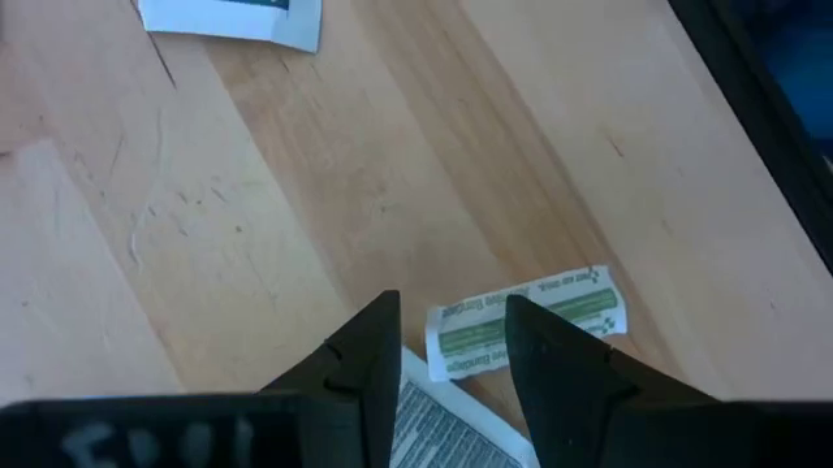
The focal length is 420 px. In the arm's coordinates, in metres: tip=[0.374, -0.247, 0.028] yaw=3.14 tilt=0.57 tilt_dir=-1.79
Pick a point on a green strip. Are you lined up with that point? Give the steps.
Green strip: pixel (579, 307)
Where the gripper would land: (452, 312)
Offset right in the image ~ 0.038 m
Offset up in the image ~ 0.001 m
Image right, in the arm's axes = (cos(yaw), sin(yaw)) = (cos(3.14), sin(3.14)) = (-1.000, 0.002)
Image up, in the arm's axes = (-sin(yaw), cos(yaw)) = (-0.002, -1.000)
Move = offset right * image right + offset up * image up = 0.038 * (-1.000, 0.002) + 0.001 * (-0.002, -1.000) = (-0.038, -0.001) m
New position = tip + move = (0.374, -0.247) + (-0.038, -0.001) = (0.336, -0.248) m
Distance to move = sqrt((-0.038)**2 + (-0.001)**2) = 0.038 m
Lined up (within 0.02 m)? 0.038 >= 0.02, so no
